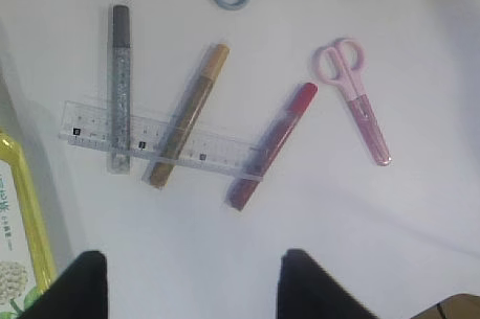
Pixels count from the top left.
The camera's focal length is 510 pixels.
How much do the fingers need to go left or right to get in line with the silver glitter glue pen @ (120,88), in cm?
Left 5 cm
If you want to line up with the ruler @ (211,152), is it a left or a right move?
Right
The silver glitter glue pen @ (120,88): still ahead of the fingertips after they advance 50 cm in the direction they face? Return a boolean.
False
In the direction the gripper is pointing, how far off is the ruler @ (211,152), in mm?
291 mm
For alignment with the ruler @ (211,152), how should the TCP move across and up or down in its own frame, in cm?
Right 2 cm / down 8 cm
